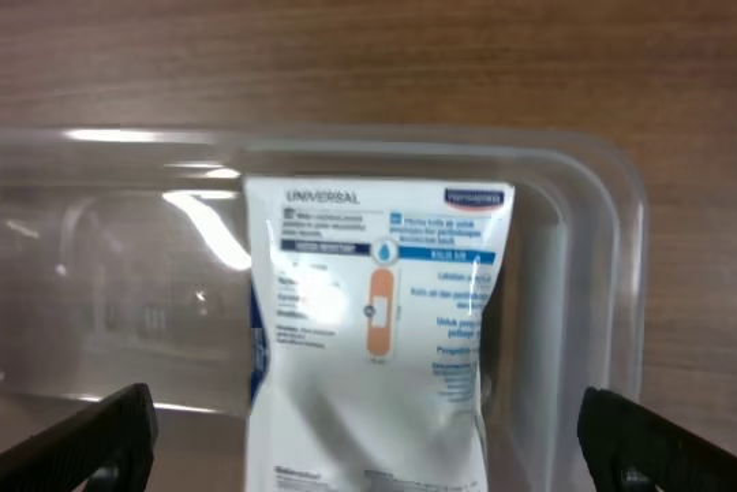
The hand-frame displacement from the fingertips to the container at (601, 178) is 10 centimeters right, 2 centimeters up and 12 centimeters forward.
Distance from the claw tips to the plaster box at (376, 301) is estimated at 4 centimeters.
